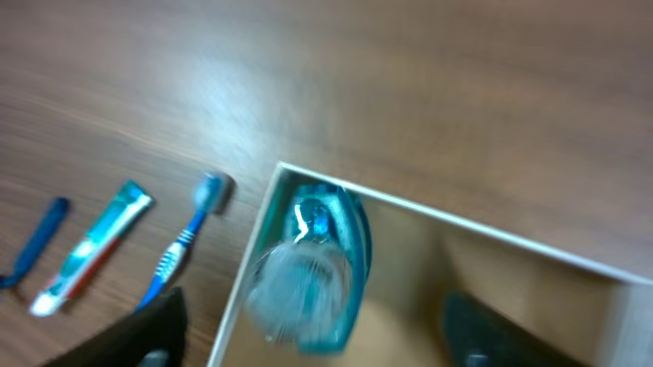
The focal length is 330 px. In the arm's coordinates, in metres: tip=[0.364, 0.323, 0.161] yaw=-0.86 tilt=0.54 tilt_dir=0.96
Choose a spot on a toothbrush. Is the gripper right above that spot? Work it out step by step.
Toothbrush: pixel (211, 190)
Going straight down, the gripper lands at: (328, 293)
Gap right in the picture ≈ -0.122 m
Gap up in the picture ≈ 0.044 m
Picture right, in the arm's axes = (cos(yaw), sin(yaw)) = (cos(-0.86), sin(-0.86)) = (0.652, -0.758)
Picture up, in the arm's axes = (-sin(yaw), cos(yaw)) = (0.758, 0.652)
Move = gap right × picture right + gap up × picture up = -0.122 × (0.652, -0.758) + 0.044 × (0.758, 0.652) = (-0.046, 0.121) m
Target = tip + move = (0.364, 0.323) + (-0.046, 0.121) = (0.318, 0.444) m
Length of the move = √((-0.046)² + 0.121²) = 0.129 m
Lined up (within 0.02 m)? 0.129 ≥ 0.02, so no
